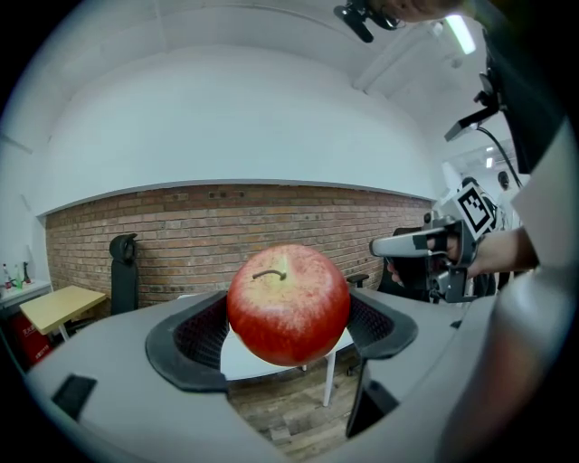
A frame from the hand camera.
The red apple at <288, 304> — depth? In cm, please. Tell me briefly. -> The red apple at <288, 304> has a depth from the camera of 6.1 cm.
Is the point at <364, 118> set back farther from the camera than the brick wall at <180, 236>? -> yes
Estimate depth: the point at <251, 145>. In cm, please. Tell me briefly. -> The point at <251, 145> is at a depth of 70.5 cm.
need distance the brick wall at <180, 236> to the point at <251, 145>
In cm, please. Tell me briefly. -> The straight-line distance between the brick wall at <180, 236> and the point at <251, 145> is 68.8 cm.
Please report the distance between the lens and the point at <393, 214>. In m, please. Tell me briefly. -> The point at <393, 214> appears at a camera distance of 1.308 m.
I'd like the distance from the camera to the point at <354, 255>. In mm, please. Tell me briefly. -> The depth of the point at <354, 255> is 1098 mm.
